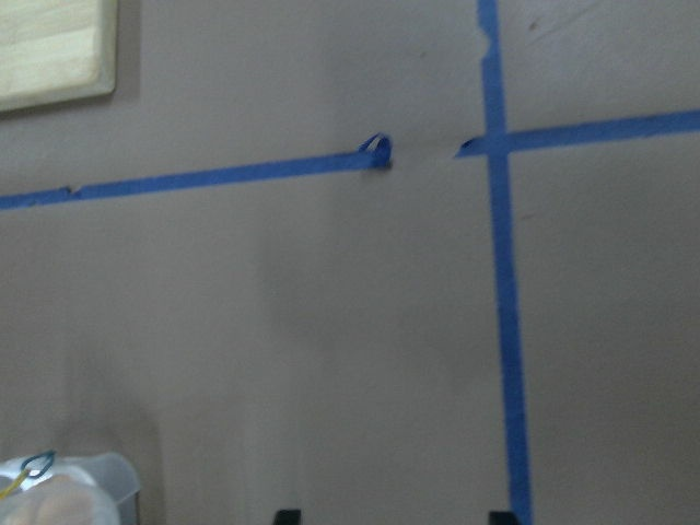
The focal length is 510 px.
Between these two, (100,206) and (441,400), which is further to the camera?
(100,206)

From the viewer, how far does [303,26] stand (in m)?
0.288

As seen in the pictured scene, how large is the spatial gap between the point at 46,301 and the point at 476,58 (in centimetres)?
30.3

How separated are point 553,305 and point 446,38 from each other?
147 millimetres

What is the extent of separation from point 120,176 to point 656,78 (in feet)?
0.988

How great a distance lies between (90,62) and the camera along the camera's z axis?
318mm

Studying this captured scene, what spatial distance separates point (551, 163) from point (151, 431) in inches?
10.59

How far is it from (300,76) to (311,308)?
0.433 ft

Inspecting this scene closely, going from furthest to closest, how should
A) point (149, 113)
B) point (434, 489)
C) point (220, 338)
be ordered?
point (149, 113) > point (220, 338) > point (434, 489)

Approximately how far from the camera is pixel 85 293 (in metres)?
0.322

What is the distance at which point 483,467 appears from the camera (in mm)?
247

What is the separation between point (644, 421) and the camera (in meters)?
0.228

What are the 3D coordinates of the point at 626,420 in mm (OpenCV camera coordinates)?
(125, 73, 230)

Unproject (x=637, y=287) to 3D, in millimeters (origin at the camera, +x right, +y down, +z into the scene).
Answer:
(131, 12, 232)

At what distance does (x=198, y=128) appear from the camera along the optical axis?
0.304 metres

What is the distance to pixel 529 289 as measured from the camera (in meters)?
0.245

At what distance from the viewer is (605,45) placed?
24.1 centimetres

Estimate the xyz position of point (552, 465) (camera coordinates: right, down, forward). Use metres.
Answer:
(0.095, 0.096, 0.238)

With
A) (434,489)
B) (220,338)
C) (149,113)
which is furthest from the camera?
(149,113)

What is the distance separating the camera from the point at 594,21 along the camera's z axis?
244mm

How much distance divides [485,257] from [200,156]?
0.577ft

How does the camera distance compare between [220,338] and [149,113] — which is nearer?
[220,338]

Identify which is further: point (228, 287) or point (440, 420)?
point (228, 287)
